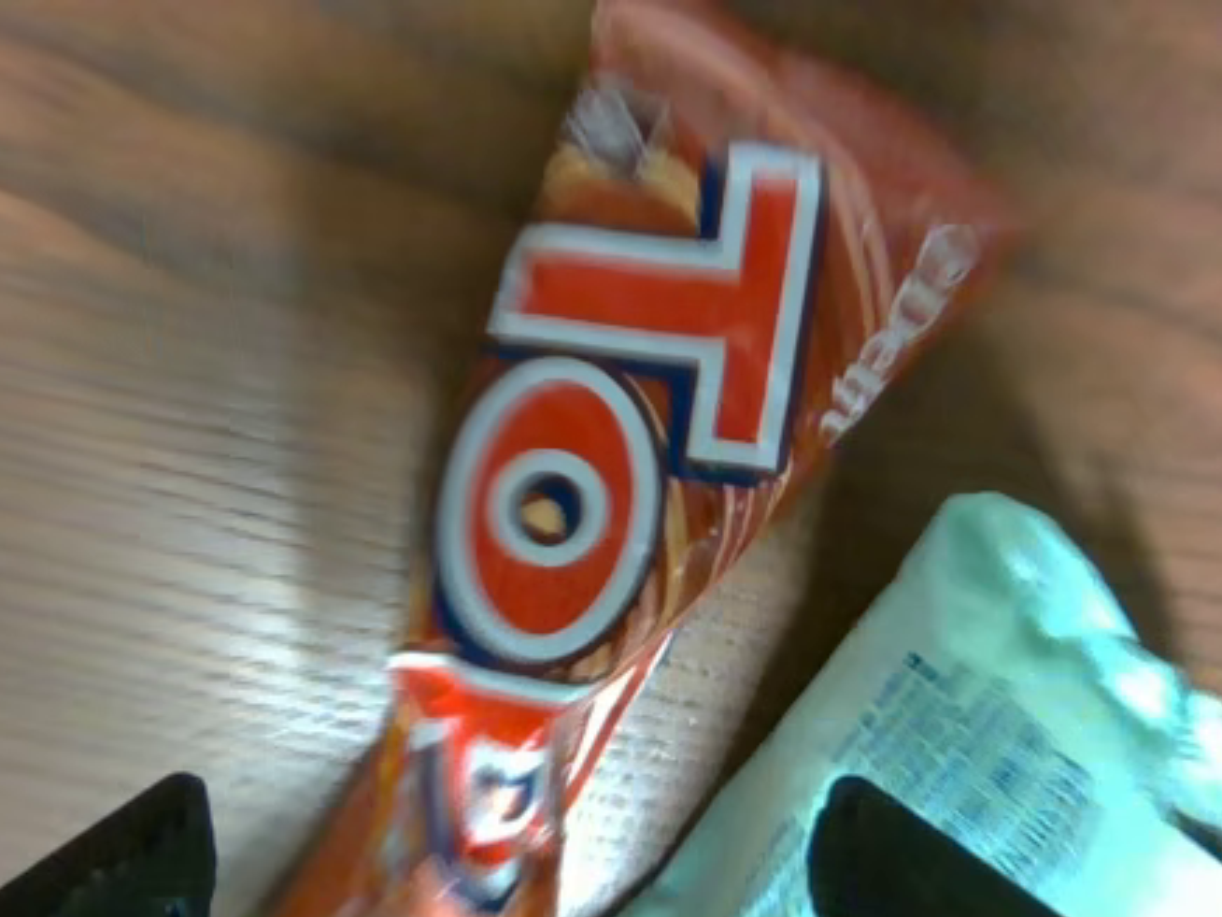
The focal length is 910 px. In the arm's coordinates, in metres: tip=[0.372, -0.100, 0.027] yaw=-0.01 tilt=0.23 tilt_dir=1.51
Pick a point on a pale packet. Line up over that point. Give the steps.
Pale packet: pixel (979, 758)
Going straight down, the gripper lands at: (496, 797)
Error right in the picture ≈ 0.051 m
Error up in the picture ≈ 0.008 m
Picture right, in the arm's axes = (cos(yaw), sin(yaw)) = (cos(-0.01), sin(-0.01)) = (1.000, -0.010)
Picture up, in the arm's axes = (-sin(yaw), cos(yaw)) = (0.010, 1.000)
Move = error right * picture right + error up * picture up = 0.051 * (1.000, -0.010) + 0.008 * (0.010, 1.000) = (0.051, 0.007) m
New position = tip + move = (0.372, -0.100) + (0.051, 0.007) = (0.423, -0.093) m
Length of the move = sqrt(0.051^2 + 0.007^2) = 0.051 m
Lined up to begin with (within 0.02 m)? 0.051 >= 0.02, so no
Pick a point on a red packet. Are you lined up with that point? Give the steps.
Red packet: pixel (626, 480)
Going straight down, the gripper lands at: (496, 797)
Error right in the picture ≈ 0.014 m
Error up in the picture ≈ 0.035 m
Picture right, in the arm's axes = (cos(yaw), sin(yaw)) = (cos(-0.01), sin(-0.01)) = (1.000, -0.010)
Picture up, in the arm's axes = (-sin(yaw), cos(yaw)) = (0.010, 1.000)
Move = error right * picture right + error up * picture up = 0.014 * (1.000, -0.010) + 0.035 * (0.010, 1.000) = (0.014, 0.035) m
New position = tip + move = (0.372, -0.100) + (0.014, 0.035) = (0.386, -0.065) m
Length of the move = sqrt(0.014^2 + 0.035^2) = 0.038 m
Lined up (within 0.02 m)? 0.038 >= 0.02, so no
